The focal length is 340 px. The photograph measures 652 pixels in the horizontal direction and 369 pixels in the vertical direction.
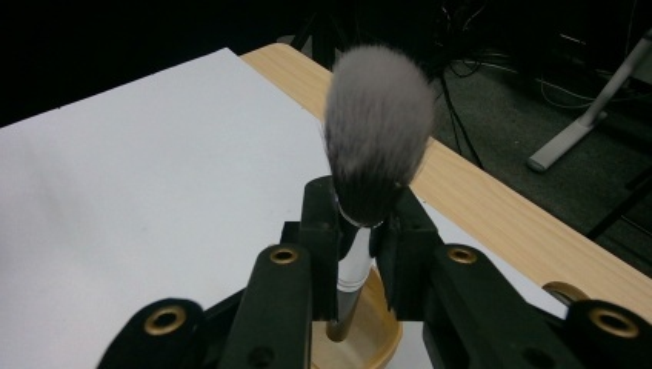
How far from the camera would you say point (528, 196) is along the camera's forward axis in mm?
1176

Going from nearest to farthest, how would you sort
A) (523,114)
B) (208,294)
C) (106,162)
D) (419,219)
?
1. (419,219)
2. (208,294)
3. (106,162)
4. (523,114)

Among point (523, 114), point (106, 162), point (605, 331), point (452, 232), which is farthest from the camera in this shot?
point (523, 114)

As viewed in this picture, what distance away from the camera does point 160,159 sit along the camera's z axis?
374 millimetres

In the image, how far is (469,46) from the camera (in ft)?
5.509

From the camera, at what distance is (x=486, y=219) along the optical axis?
0.341 metres

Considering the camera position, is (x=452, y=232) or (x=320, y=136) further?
(x=320, y=136)

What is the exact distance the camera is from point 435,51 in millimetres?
1576

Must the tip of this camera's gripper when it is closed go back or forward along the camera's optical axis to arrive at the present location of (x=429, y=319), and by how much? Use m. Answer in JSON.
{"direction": "back", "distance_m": 0.040}

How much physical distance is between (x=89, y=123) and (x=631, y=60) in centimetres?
148.8

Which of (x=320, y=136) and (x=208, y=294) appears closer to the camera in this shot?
(x=208, y=294)

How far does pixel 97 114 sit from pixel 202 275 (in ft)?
0.938

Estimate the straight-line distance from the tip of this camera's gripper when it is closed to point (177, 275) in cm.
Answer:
23.0

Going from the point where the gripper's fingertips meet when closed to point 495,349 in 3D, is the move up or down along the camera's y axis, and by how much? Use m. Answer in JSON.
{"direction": "down", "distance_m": 0.016}

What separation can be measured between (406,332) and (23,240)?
350 mm

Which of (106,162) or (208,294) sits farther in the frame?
(106,162)

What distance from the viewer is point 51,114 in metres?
0.423

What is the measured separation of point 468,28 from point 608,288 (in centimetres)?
166.2

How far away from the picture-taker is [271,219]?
32.2 cm

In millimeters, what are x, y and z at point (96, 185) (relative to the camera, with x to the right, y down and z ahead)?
(-241, 1, 349)

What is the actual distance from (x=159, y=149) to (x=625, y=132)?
5.726ft

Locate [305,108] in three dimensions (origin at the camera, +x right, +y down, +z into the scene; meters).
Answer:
(-0.028, -0.104, 0.462)

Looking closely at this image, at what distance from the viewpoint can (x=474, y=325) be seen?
0.051 meters

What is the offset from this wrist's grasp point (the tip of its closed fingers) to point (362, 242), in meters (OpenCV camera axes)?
(0.000, 0.008, -0.029)

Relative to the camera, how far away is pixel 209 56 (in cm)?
51.4

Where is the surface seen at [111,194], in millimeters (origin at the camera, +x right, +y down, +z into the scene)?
(-220, 11, 341)

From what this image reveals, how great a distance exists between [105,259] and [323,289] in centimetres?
29.7
